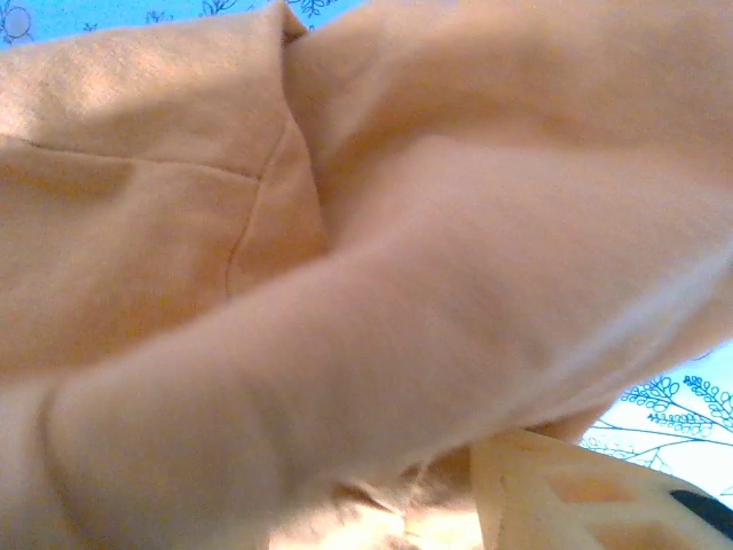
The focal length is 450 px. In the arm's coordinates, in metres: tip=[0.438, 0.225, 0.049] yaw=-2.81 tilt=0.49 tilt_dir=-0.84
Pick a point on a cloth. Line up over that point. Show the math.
Cloth: pixel (507, 249)
Going straight down, the gripper lands at: (375, 445)
Offset right in the picture: about 0.028 m
Offset up in the picture: about 0.040 m
Picture right, in the arm's axes = (cos(yaw), sin(yaw)) = (cos(-2.81), sin(-2.81)) = (-0.946, -0.326)
Picture up, in the arm's axes = (-sin(yaw), cos(yaw)) = (0.326, -0.946)
Move = offset right * picture right + offset up * picture up = 0.028 * (-0.946, -0.326) + 0.040 * (0.326, -0.946) = (-0.013, -0.047) m
Target = tip + move = (0.438, 0.225) + (-0.013, -0.047) = (0.425, 0.178) m
Length of the move = sqrt((-0.013)^2 + (-0.047)^2) = 0.049 m
Lined up to begin with (within 0.02 m)? 0.049 >= 0.02, so no
